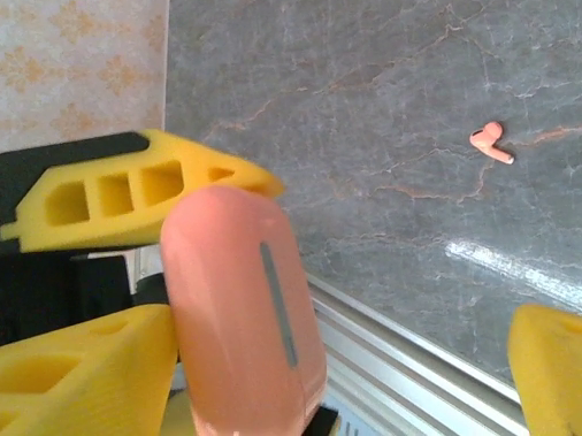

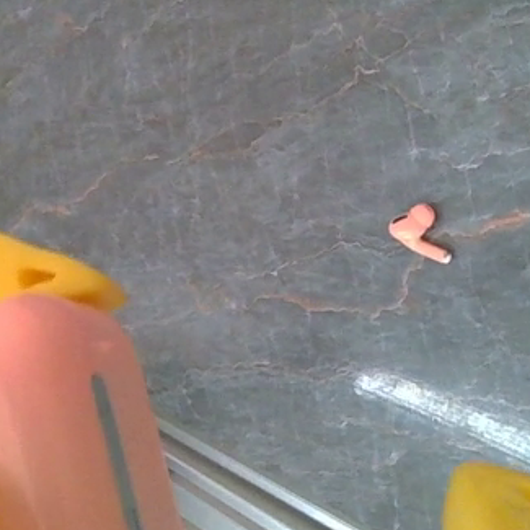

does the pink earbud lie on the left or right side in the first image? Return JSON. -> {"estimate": "right"}
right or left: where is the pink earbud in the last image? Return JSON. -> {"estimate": "right"}
